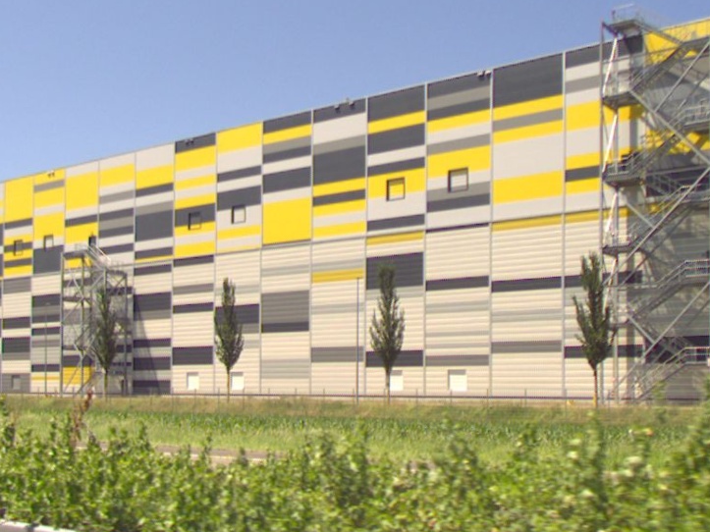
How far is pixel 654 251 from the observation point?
78.0 metres

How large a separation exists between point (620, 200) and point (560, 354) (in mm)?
12503

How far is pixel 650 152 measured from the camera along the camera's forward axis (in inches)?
2964

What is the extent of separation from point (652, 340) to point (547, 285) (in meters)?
11.4

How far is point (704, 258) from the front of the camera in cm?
7607

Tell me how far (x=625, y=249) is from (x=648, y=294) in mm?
4066

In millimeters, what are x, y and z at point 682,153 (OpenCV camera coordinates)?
(24021, -7842, 77866)

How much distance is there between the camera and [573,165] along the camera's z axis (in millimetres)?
82734

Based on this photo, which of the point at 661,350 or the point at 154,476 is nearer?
the point at 154,476

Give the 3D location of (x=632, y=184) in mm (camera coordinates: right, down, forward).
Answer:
(20994, -5859, 79442)

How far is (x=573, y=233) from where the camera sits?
81856mm

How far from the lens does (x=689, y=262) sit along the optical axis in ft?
251

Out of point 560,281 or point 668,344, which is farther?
point 560,281

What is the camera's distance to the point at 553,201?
83172mm

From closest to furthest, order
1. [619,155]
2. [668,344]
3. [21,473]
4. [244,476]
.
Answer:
[244,476] < [21,473] < [668,344] < [619,155]

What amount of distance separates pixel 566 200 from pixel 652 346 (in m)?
14.9

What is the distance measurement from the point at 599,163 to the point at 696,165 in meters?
7.37

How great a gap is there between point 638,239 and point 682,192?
5487mm

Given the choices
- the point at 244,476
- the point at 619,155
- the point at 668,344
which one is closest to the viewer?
the point at 244,476

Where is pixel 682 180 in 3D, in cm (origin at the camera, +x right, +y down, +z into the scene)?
(2388, -591, 7718)

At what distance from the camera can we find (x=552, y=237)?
8277cm

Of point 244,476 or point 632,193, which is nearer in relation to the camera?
point 244,476

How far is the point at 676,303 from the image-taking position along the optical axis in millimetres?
76755
